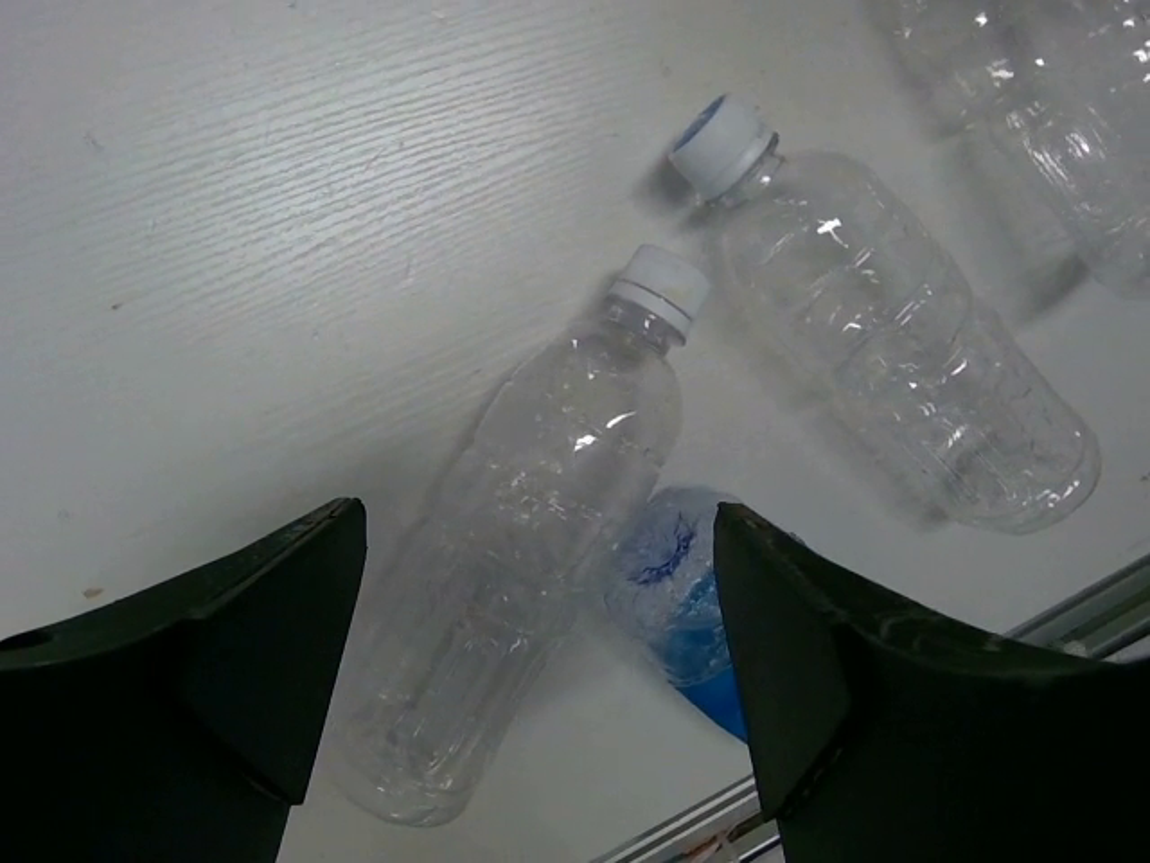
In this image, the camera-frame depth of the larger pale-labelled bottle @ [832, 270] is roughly 26 centimetres.
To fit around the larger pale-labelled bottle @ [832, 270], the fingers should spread 7 centimetres.
